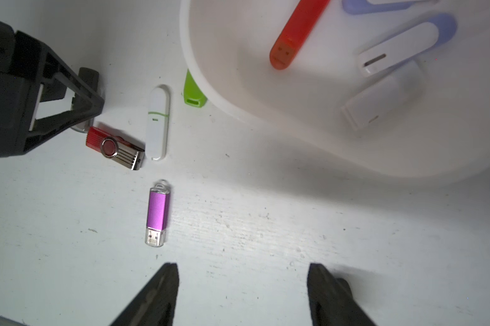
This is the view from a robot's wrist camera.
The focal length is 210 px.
fingertip-to-purple metal drive at column 160, row 191 lateral offset: left by 6.8 centimeters
gripper-frame in-plane end effector move to the red swivel drive at column 313, row 2: right by 5.3 centimeters, up by 11.1 centimeters
forward distance from the gripper tips along the approach axis to the purple metal drive at column 160, row 191: 9.0 centimeters
jaw tips to the red swivel drive at column 313, row 2 forward along the approach axis: 11.6 centimeters
